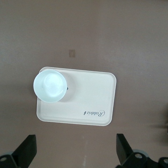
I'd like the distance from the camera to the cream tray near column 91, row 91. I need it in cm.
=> ~55.2 cm
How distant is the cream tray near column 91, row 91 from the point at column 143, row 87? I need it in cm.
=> ~21.9 cm
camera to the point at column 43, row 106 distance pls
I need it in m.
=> ~0.553 m
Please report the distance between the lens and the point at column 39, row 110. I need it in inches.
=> ~21.8 in
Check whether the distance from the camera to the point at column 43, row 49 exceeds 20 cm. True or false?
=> true
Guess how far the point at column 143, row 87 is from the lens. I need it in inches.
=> ~22.0 in
